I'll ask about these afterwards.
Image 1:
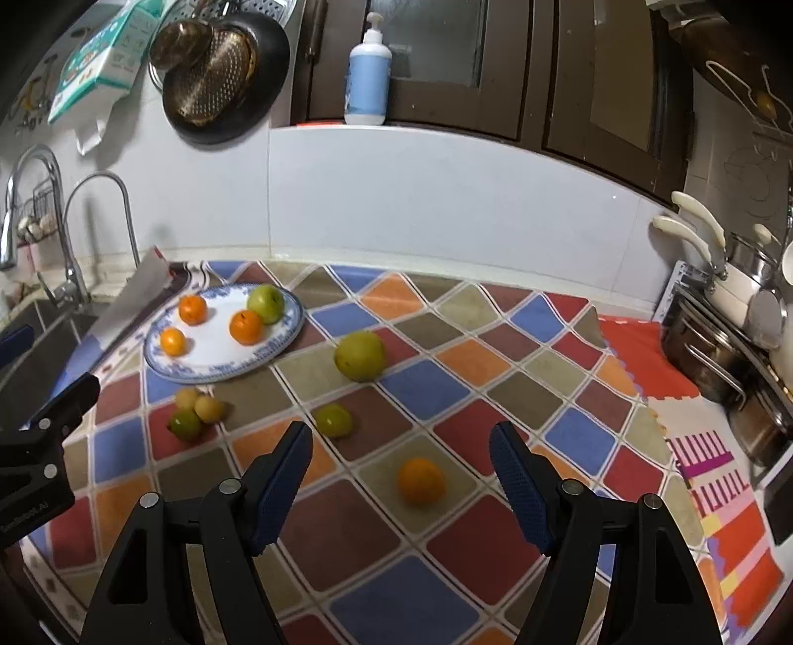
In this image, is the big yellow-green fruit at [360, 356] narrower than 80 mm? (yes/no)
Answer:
Yes
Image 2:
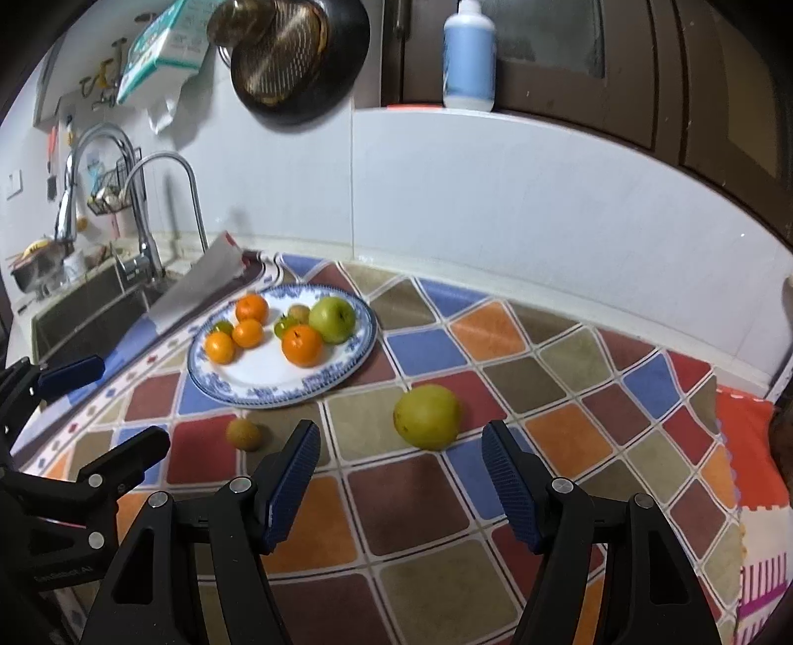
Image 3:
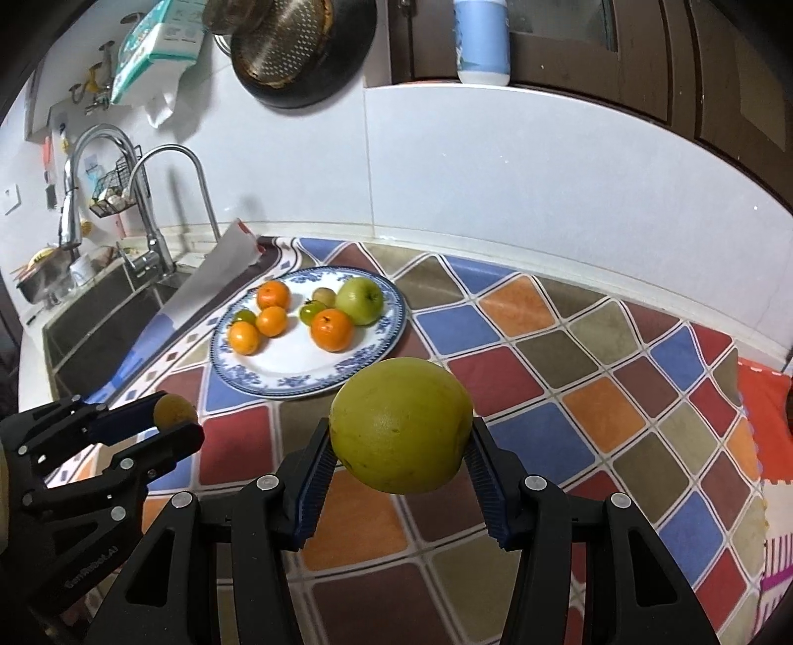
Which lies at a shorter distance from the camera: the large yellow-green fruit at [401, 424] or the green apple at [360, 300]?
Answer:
The large yellow-green fruit
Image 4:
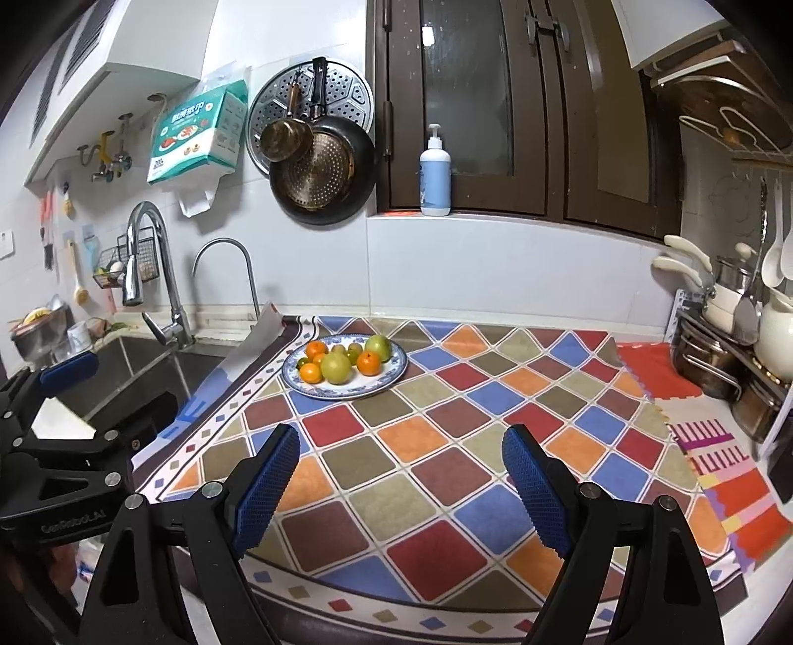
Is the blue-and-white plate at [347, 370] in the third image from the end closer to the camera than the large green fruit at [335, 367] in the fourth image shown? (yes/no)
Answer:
Yes
